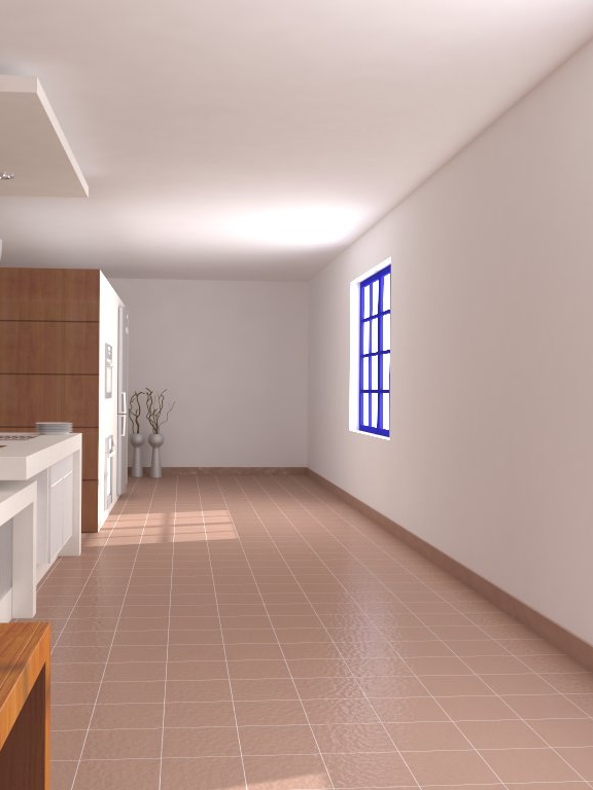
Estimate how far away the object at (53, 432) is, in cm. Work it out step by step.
Edges: (37, 433), (72, 431)
Physical size ~ 22.5 cm
Apparent size = sqrt((72 - 37)**2 + (433 - 431)**2) = 35 px
Focal length ~ 910 px
Distance from the camera = focal length * physical size / apparent size = 910 * 22.5 / 35 = 585.0 cm
